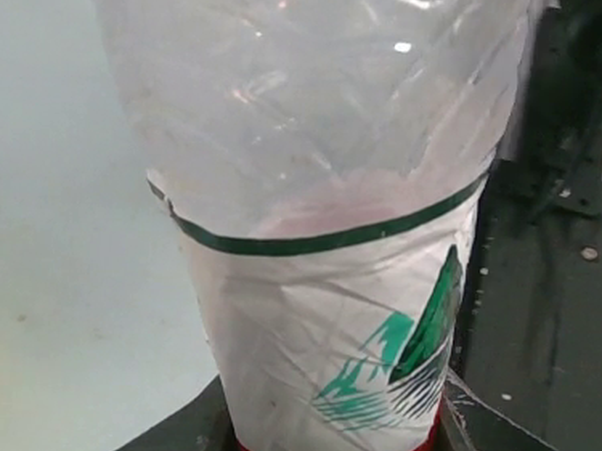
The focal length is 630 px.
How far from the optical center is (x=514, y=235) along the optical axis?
1.484ft

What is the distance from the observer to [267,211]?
0.071m

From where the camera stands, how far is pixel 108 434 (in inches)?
14.80

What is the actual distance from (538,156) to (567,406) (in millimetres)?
191

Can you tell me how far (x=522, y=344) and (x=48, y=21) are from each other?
0.430 m

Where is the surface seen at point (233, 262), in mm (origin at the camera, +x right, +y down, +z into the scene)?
(-8, 4, 75)

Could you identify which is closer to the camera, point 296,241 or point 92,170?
point 296,241

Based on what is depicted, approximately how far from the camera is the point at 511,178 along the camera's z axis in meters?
0.470

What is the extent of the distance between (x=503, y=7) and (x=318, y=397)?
0.176 feet

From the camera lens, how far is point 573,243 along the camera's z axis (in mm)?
452

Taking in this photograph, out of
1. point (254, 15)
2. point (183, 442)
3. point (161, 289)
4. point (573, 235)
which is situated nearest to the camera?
point (254, 15)

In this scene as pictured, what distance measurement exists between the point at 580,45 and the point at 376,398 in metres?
0.395

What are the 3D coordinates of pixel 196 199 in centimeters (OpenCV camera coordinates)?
(-1.2, -0.3, 7.3)

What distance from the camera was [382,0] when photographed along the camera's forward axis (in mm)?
68

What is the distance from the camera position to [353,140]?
70 mm

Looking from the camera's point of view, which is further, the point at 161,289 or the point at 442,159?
the point at 161,289

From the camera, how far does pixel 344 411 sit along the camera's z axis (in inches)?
3.33
